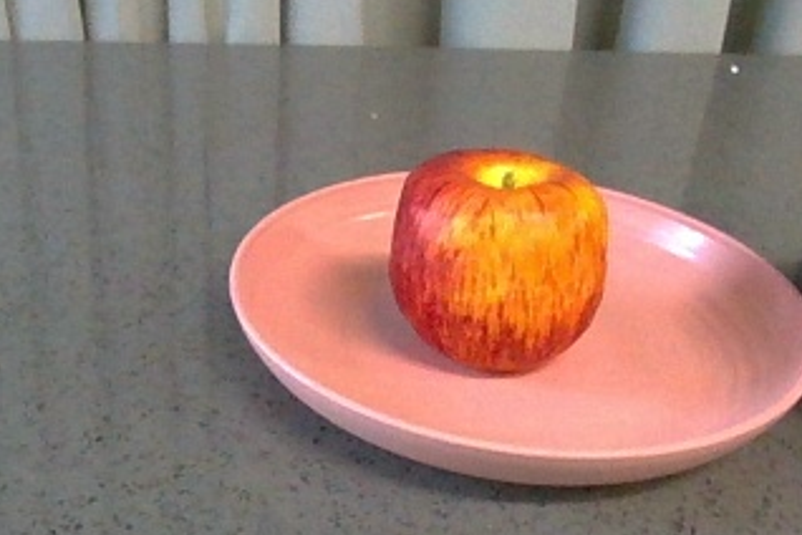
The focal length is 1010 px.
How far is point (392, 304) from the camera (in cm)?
37.4
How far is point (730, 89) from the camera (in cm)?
64.1
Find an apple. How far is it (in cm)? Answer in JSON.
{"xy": [498, 261], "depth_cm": 30.0}
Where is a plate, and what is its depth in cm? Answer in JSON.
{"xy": [684, 392], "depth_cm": 32.9}
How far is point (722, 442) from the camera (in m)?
0.268
